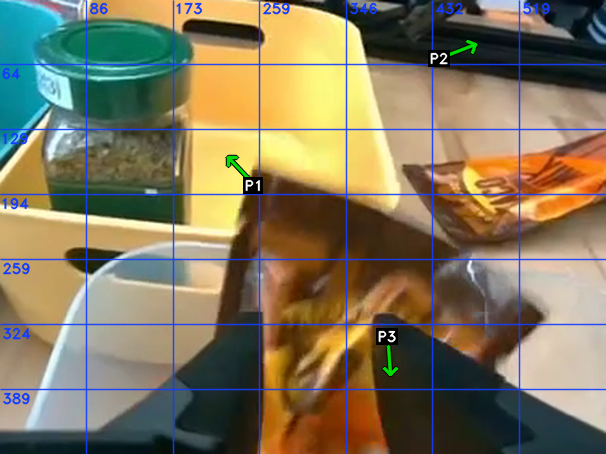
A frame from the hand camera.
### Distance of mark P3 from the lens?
9 cm

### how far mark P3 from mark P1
24 cm

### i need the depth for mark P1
31 cm

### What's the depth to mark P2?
49 cm

